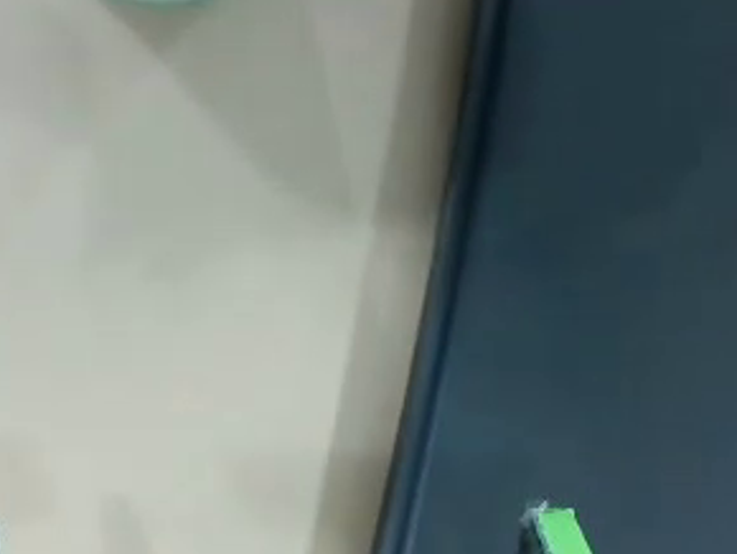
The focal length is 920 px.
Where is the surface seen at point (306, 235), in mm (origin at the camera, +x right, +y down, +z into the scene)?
(-16, -11, 241)

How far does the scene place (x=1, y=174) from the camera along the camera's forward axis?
213mm

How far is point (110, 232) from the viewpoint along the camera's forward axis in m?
0.224

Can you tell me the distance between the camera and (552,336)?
0.869 feet

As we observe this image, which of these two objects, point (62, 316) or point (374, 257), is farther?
point (374, 257)

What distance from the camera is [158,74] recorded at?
225 millimetres

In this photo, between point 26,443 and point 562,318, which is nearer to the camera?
point 26,443

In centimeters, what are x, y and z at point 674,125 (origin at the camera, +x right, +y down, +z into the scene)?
(9.7, -4.7, 27.6)

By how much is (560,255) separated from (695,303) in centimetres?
5.5

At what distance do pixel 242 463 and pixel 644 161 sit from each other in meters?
0.149

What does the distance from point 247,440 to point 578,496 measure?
0.344 ft

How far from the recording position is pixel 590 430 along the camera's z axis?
272 millimetres

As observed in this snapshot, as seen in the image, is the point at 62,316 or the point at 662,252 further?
the point at 662,252

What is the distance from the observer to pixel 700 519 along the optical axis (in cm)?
29.1

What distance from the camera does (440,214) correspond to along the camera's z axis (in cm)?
23.6

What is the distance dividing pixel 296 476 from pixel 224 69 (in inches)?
4.35

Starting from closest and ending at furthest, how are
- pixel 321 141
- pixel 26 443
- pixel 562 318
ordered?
pixel 26 443, pixel 321 141, pixel 562 318

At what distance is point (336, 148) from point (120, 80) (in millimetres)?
60

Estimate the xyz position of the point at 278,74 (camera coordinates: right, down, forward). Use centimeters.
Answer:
(-2.3, -5.3, 23.6)

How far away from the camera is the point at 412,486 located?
0.252 m

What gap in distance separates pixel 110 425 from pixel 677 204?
0.182 metres

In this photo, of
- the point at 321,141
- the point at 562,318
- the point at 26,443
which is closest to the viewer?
the point at 26,443

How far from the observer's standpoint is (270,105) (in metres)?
0.235
